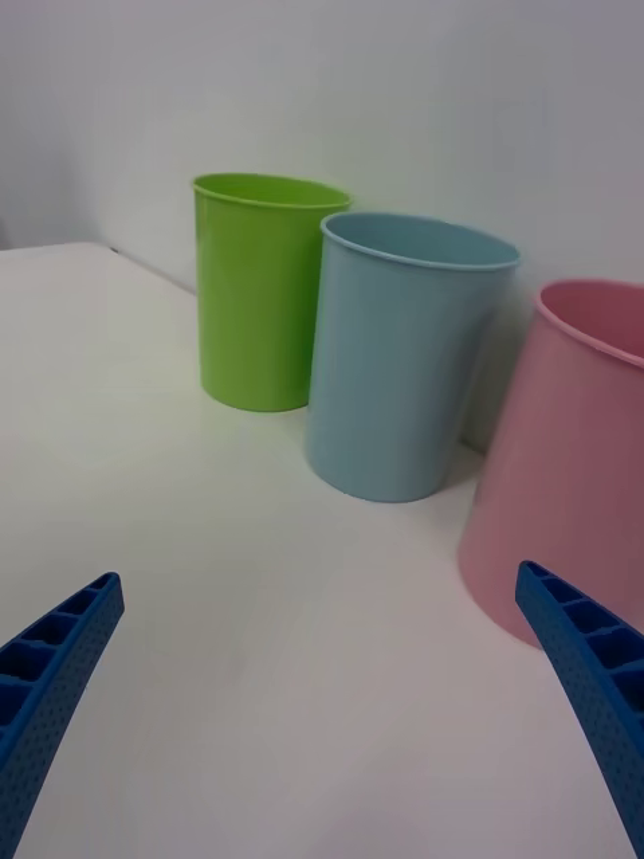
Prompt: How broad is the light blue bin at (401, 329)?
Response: 13.6cm

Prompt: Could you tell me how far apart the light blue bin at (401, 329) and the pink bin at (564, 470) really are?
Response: 15.3cm

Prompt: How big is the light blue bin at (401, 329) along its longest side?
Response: 26.4cm

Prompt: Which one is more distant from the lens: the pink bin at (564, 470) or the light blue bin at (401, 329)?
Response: the light blue bin

